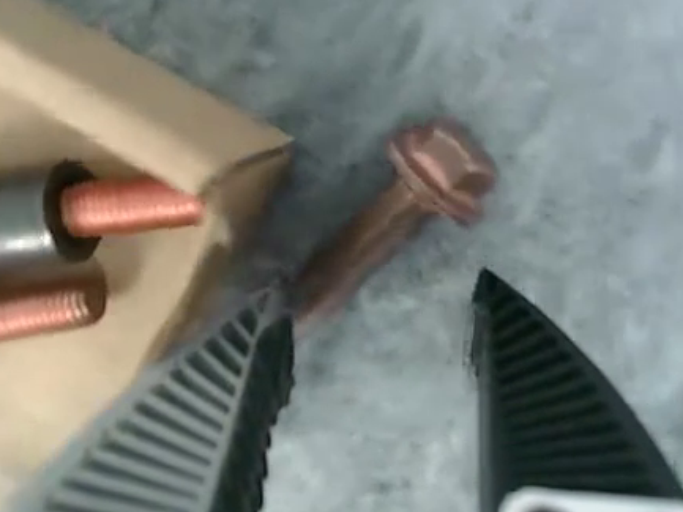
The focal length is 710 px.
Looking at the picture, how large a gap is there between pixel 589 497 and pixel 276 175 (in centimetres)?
8.1

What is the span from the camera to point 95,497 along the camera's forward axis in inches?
3.37

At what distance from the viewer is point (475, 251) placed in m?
0.134

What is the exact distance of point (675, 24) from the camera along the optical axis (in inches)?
4.67

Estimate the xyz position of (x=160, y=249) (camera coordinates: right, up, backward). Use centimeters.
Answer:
(-3.8, 0.1, -15.1)

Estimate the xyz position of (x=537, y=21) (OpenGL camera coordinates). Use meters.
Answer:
(0.035, 0.042, -0.123)

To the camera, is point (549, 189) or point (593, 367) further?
point (549, 189)

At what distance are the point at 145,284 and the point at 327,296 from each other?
0.136ft

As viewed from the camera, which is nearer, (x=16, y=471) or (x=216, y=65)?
(x=216, y=65)

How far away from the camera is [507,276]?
0.439ft

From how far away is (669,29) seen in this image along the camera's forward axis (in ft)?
0.390

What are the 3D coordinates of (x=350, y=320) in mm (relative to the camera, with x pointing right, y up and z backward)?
(2, -13, -143)

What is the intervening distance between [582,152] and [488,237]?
23 millimetres

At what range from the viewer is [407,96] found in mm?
132

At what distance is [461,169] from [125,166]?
68 millimetres

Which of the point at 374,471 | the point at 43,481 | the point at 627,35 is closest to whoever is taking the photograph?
the point at 43,481

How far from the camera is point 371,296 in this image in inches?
5.54

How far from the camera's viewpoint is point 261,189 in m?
0.134

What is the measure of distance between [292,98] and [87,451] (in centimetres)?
7.5

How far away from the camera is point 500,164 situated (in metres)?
0.129

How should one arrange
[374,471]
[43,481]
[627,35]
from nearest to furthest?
[43,481], [627,35], [374,471]

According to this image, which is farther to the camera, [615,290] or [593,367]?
[615,290]
